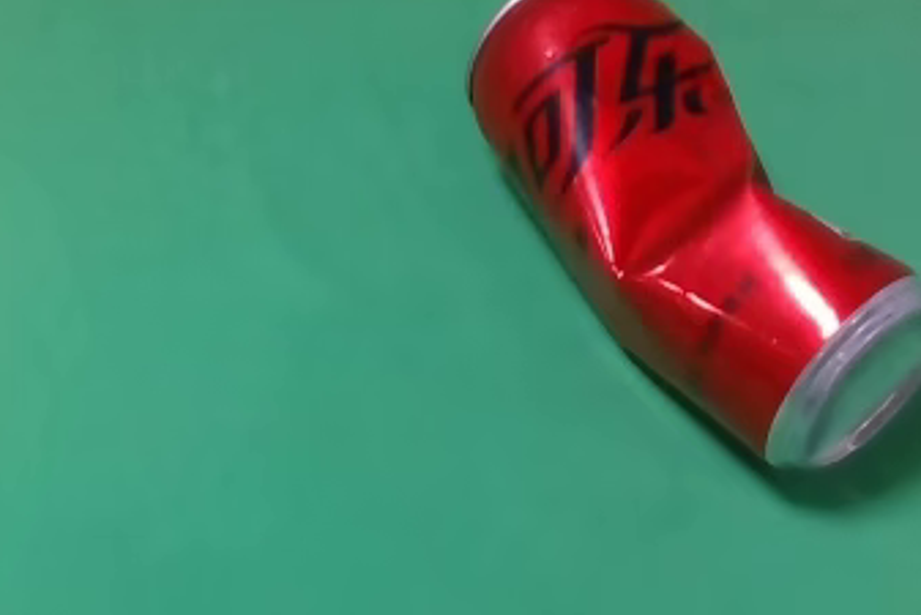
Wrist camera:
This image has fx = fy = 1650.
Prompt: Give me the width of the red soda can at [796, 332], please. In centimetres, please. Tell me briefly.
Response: The red soda can at [796, 332] has a width of 5.1 centimetres.

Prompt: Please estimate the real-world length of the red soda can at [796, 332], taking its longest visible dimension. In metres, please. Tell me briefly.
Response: The longest measurement of the red soda can at [796, 332] is around 0.150 metres.

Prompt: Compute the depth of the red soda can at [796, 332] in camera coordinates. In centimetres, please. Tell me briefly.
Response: Along the camera's viewing axis, the red soda can at [796, 332] is 37.3 centimetres out.

